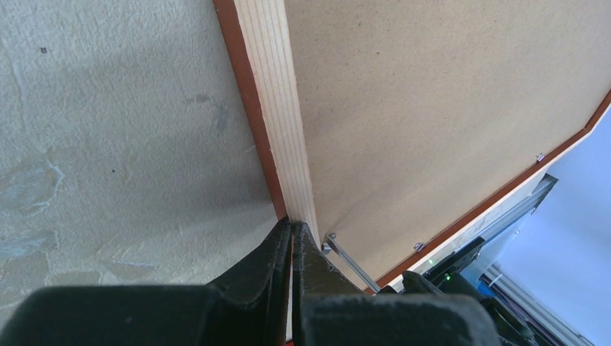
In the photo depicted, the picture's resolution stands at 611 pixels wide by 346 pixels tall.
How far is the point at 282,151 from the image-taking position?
11.9 cm

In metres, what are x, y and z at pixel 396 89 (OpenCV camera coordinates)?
(0.040, -0.040, 0.144)

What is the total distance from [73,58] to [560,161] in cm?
67.7

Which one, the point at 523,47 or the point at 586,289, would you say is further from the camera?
the point at 586,289

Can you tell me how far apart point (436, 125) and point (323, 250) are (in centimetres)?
10.4

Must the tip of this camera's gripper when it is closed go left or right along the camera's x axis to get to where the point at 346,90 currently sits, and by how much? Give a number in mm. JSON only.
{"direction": "right", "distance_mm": 23}

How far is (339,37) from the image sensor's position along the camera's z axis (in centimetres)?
11.1

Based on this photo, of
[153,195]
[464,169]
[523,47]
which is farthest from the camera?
[464,169]

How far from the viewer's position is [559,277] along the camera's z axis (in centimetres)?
62.4

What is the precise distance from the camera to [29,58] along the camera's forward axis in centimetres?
7.5

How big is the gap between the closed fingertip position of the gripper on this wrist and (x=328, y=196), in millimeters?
29

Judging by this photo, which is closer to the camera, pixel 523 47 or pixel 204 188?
pixel 204 188

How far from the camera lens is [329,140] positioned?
14.1 centimetres

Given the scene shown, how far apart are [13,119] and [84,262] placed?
6.1cm

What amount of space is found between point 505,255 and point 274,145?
788 millimetres

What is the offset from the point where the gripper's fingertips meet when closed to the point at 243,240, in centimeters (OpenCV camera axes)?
(-2.7, 1.0, 1.4)

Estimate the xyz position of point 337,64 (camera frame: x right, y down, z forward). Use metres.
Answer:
(0.010, -0.042, 0.117)

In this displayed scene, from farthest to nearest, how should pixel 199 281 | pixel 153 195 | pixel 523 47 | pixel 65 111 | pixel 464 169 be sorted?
1. pixel 464 169
2. pixel 523 47
3. pixel 199 281
4. pixel 153 195
5. pixel 65 111

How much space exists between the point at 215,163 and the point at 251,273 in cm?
5.5

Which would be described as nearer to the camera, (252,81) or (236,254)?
(252,81)

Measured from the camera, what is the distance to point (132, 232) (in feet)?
0.396

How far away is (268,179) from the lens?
5.49 inches

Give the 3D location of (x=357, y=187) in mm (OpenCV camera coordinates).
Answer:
(27, 6, 177)

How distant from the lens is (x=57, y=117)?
0.085 meters

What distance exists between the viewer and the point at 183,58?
0.094 m

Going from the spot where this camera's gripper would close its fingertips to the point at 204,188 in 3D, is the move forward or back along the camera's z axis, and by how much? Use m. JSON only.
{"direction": "back", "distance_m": 0.021}

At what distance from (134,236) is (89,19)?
0.261 ft
